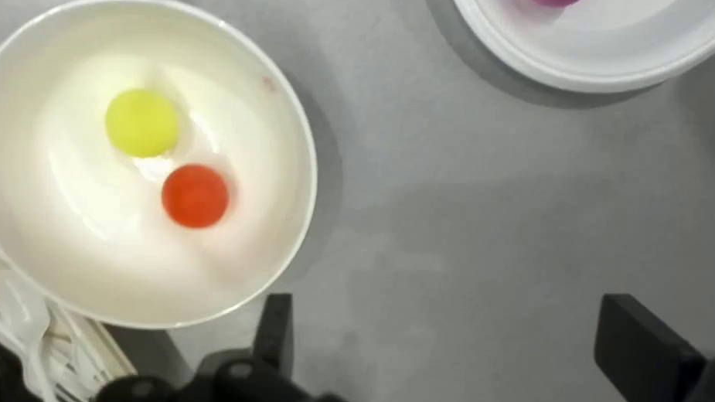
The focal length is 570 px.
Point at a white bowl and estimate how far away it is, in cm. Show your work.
Pixel: (28, 270)
Edges: (2, 43), (276, 277)
Span in the image = √((276 − 2)² + (277 − 43)²) = 360 px
Real span ≈ 17.9 cm
Depth = focal length × real span / span in the image = 570 × 17.9 / 360 = 28.3 cm
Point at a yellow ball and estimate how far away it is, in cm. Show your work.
Pixel: (143, 122)
Edges: (104, 123), (180, 123)
Span in the image = 180 − 104 = 76 px
Real span ≈ 4.1 cm
Depth = focal length × real span / span in the image = 570 × 4.1 / 76 = 30.8 cm
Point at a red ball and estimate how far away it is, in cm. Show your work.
Pixel: (195, 196)
Edges: (161, 196), (229, 196)
Span in the image = 229 − 161 = 68 px
Real span ≈ 4.0 cm
Depth = focal length × real span / span in the image = 570 × 4.0 / 68 = 33.5 cm
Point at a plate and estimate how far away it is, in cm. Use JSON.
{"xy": [577, 80], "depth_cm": 34.4}
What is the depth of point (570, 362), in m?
0.45
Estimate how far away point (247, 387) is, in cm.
11.0
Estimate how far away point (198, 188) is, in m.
0.34
